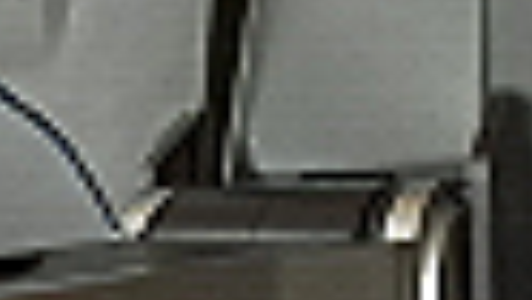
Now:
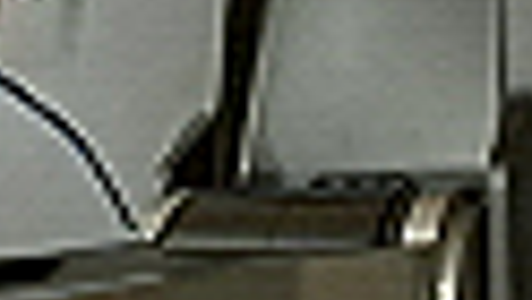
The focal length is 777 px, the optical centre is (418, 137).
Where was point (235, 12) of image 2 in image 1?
[219, 12]
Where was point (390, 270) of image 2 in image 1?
[371, 265]
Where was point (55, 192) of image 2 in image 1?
[39, 192]
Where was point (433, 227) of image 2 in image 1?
[415, 221]
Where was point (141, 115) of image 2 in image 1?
[125, 114]
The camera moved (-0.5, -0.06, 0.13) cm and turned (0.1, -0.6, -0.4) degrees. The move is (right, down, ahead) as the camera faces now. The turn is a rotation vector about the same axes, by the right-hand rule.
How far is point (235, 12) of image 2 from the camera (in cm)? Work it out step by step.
Same point in image 1: (219, 12)
Lens distortion: small
Corrected for the turn = (219, 12) rotated by (-0.1, 0.6, 0.4) degrees = (229, 12)
Disparity in x = 229 - 235 = -6 px, too small to triangulate
Depth ~ 52.0 cm
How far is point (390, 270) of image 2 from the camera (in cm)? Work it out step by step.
Same point in image 1: (371, 265)
Lens distortion: small
Corrected for the turn = (371, 265) rotated by (-0.1, 0.6, 0.4) degrees = (378, 266)
Disparity in x = 378 - 390 = -12 px
Pixels from centre = 378 - 418 = -40 px
Depth = (focal length * move right - pixels from centre * move ahead) / disparity = (777 * (-0.5) - (-40) * 0.13) / (-12) = (-388.5 - (-5.2)) / (-12) = -383.3 / (-12) = 31.9 cm
